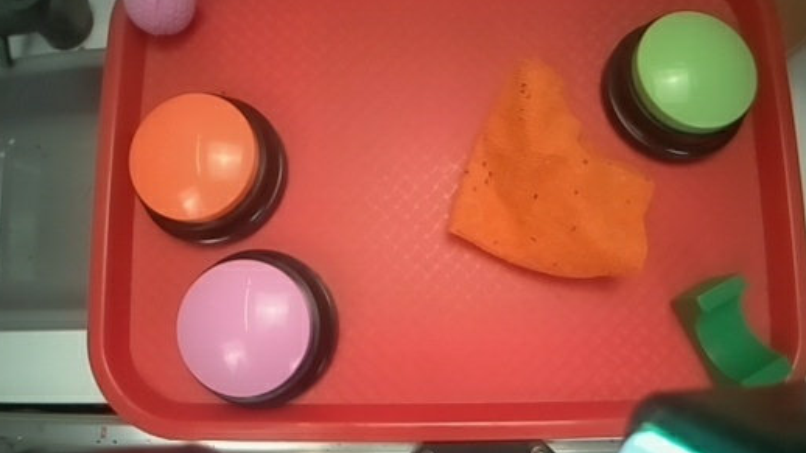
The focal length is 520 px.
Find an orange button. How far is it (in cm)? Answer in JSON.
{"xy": [195, 147], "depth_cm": 26.7}
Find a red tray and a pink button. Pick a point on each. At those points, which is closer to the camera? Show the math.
Red tray: pixel (375, 45), depth ≈ 30.8 cm
Pink button: pixel (248, 321), depth ≈ 25.3 cm
Depths: 25.3 < 30.8
Answer: pink button
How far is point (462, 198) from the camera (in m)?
0.282
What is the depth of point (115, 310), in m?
0.279
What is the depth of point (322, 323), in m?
0.263
